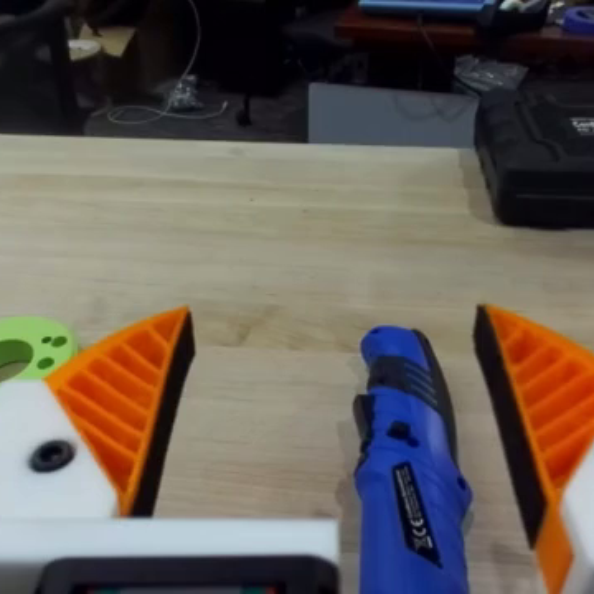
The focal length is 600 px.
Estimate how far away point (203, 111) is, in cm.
290.1
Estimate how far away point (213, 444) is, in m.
0.346
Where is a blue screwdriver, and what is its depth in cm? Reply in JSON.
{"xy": [410, 454], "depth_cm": 29.2}
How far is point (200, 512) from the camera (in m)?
0.313
